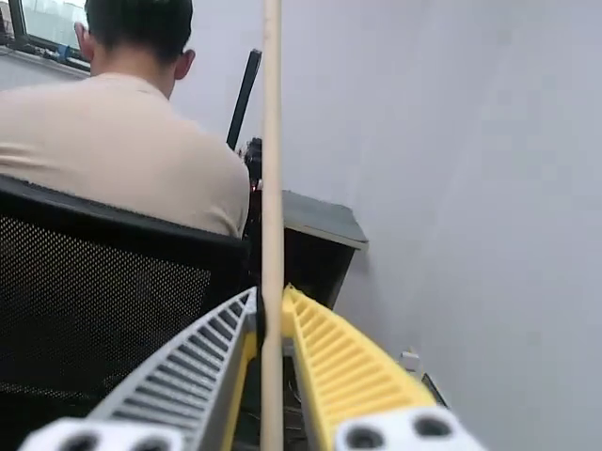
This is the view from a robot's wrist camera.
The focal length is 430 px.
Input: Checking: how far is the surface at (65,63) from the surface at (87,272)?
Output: 6 feet
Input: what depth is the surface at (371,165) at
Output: 6 feet
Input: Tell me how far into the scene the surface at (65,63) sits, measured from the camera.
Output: 6 feet
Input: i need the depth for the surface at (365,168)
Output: 6 feet
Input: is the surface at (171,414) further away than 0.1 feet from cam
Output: Yes
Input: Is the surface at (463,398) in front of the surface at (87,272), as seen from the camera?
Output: No
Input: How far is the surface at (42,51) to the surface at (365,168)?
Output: 5 feet
